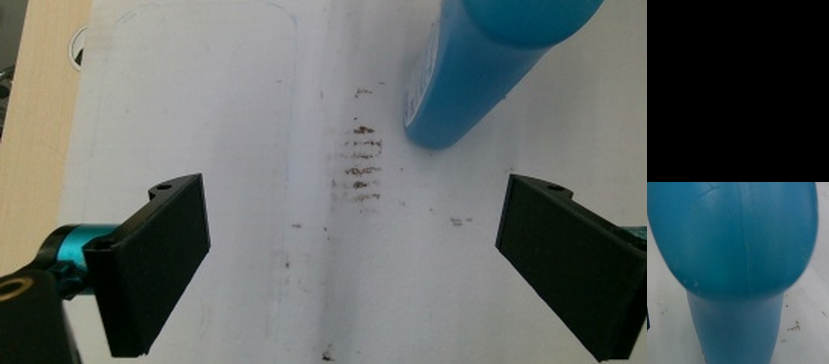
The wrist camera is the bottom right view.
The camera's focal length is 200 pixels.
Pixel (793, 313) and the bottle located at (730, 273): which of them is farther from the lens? pixel (793, 313)
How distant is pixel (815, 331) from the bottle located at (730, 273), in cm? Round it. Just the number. 18
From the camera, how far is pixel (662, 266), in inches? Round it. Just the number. 10
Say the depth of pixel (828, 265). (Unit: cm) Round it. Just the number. 25
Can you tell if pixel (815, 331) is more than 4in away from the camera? yes
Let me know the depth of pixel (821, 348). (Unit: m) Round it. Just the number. 0.19
